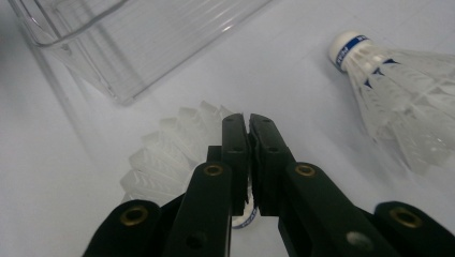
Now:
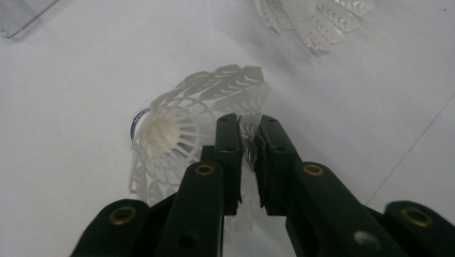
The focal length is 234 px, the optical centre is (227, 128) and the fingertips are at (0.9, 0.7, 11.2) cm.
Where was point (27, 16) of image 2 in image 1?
[138, 85]
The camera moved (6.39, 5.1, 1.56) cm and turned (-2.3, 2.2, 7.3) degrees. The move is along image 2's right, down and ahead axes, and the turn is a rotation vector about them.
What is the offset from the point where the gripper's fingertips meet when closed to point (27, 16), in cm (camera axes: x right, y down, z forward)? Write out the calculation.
Same point in image 1: (138, 85)
Lens distortion: small
Corrected for the turn = (138, 85) rotated by (2.3, -2.2, -7.3) degrees = (121, 87)
Disparity in x = 121 - 27 = 94 px
Pixels from centre = 121 - 227 = -106 px
Depth = (focal length · move right - pixels from centre · move ahead) / disparity = (234 · 6.39 - (-106) · 1.56) / 94 = (1495.26 - (-165.36)) / 94 = 1660.62 / 94 = 17.7 cm
Right of the camera = (x - centre x) · depth / focal length = (27 - 227) · 17.7 / 234 = -15.1 cm
Down from the camera = (y - centre y) · depth / focal length = (16 - 128) · 17.7 / 234 = -8.5 cm
From the fingertips = (right, down, depth) - fingertips = (-15.1, -8.5, 17.7) - (0.9, 0.7, 11.2) = (-16.0, -9.2, 6.5) cm
If I closed now, would that point be between the fingertips? no
